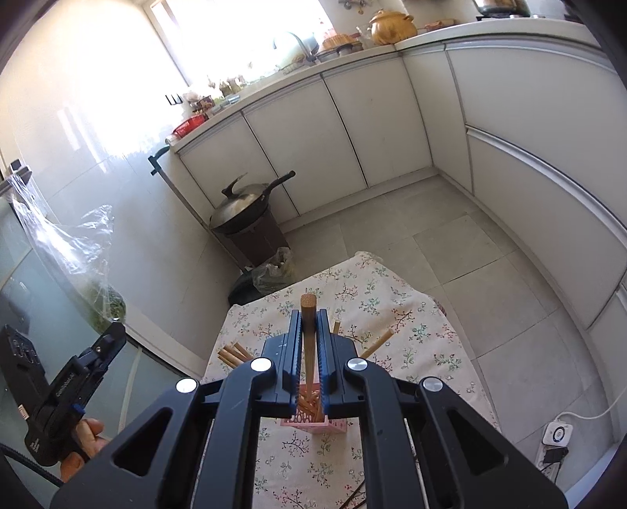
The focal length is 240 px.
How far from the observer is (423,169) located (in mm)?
1161

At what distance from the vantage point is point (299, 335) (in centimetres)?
10.2

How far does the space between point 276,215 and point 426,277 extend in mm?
842

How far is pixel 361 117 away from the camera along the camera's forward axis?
0.976 metres

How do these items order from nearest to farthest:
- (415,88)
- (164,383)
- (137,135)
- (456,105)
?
(164,383)
(456,105)
(137,135)
(415,88)

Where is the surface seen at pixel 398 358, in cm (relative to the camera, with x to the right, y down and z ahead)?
(16.4, 18.3, 39.8)

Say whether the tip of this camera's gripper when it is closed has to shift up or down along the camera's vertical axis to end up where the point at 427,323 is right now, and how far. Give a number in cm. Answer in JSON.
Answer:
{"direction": "down", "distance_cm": 8.9}

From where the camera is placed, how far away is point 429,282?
0.776 meters

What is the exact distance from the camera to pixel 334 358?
8.6 centimetres

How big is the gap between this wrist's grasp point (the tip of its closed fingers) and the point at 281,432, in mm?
389

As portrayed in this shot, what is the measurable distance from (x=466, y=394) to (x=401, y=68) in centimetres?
123.7

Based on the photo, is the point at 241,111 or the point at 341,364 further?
the point at 241,111

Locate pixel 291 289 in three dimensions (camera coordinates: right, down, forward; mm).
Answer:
(-48, 80, 641)

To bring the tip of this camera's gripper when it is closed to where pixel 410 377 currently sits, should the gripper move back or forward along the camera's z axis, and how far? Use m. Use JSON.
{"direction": "forward", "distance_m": 0.228}

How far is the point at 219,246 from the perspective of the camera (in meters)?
1.177

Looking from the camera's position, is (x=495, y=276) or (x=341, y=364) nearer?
(x=341, y=364)

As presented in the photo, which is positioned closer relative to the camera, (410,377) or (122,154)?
(410,377)

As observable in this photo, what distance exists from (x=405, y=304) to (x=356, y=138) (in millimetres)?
891

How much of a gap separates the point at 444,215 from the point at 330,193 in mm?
594

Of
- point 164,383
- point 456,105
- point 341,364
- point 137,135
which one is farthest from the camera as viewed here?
point 137,135

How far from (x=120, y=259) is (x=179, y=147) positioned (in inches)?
27.39

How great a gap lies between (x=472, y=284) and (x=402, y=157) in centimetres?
75.7

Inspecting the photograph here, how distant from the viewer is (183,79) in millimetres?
1215

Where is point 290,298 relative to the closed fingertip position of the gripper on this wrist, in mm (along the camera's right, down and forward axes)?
(-48, 64, 488)

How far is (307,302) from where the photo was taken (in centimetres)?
12.3

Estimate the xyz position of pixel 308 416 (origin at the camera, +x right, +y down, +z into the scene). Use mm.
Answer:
(0, 257, 333)

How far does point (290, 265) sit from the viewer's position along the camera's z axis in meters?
1.110
